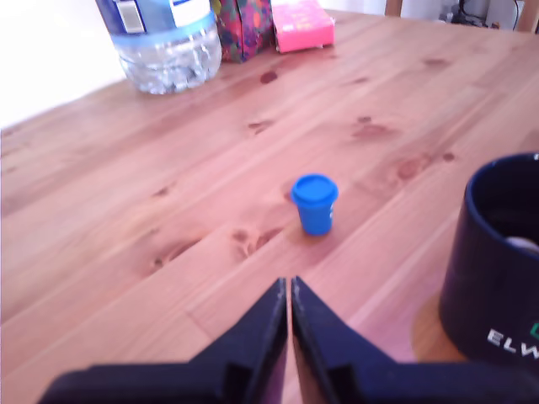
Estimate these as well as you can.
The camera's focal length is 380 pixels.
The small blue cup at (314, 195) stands 1.6 in high.
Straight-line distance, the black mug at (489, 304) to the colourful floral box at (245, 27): 21.5 in.
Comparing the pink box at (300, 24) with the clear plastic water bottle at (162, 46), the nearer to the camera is the clear plastic water bottle.
